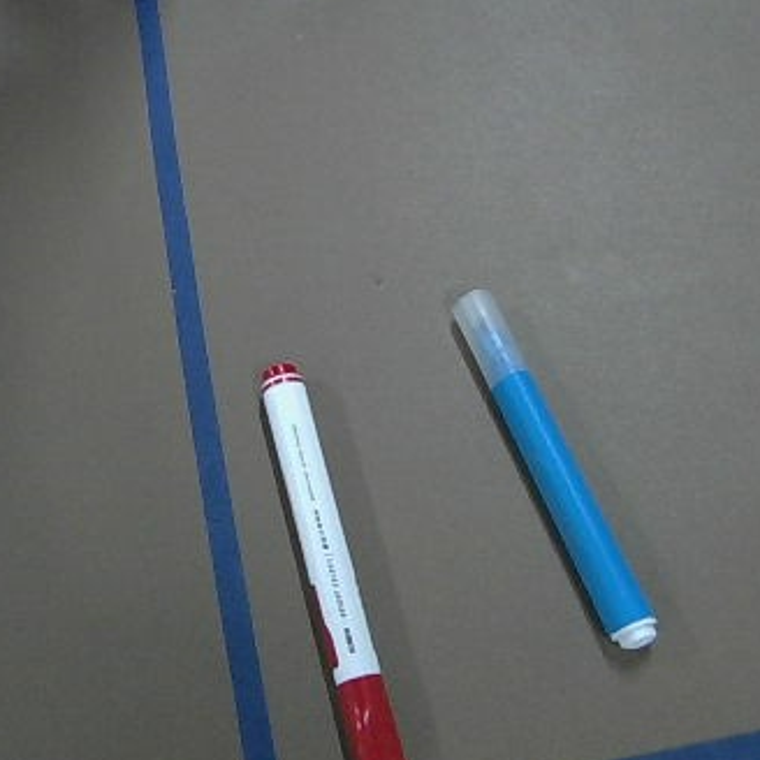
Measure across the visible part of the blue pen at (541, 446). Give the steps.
Real size ~ 13.9 cm
Edges: (465, 294), (642, 647)
Size in pixels = sqrt((642 - 465)**2 + (647 - 294)**2) = 395 px
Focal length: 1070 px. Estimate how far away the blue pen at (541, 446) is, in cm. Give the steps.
Depth = focal length * real size / size in pixels = 1070 * 13.9 / 395 = 37.7 cm
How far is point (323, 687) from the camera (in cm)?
35.6
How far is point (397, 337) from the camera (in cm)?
40.7
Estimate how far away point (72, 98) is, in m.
0.473
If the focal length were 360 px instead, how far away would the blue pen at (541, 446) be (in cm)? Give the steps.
Depth = focal length * real size / size in pixels = 360 * 13.9 / 395 = 12.7 cm
